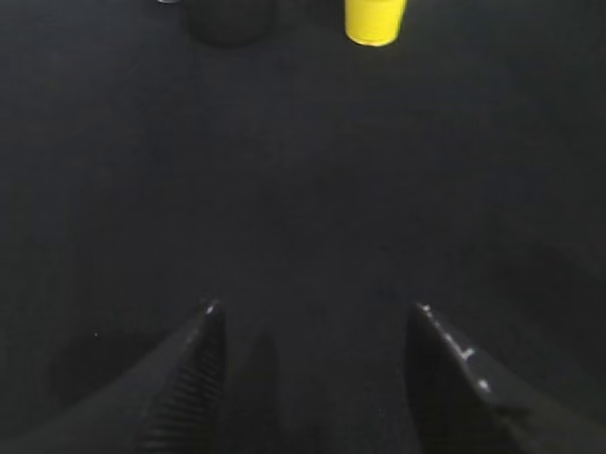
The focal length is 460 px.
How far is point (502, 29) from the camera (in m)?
0.436
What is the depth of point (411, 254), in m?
0.307
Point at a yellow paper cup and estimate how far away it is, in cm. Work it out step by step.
Position in the image: (373, 21)
Opposite edges: (346, 23), (400, 23)
Apparent span = 400 - 346 = 54 px
Actual span ≈ 4.8 cm
Depth = focal length * actual span / apparent span = 460 * 4.8 / 54 = 40.9 cm
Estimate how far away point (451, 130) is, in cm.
36.7
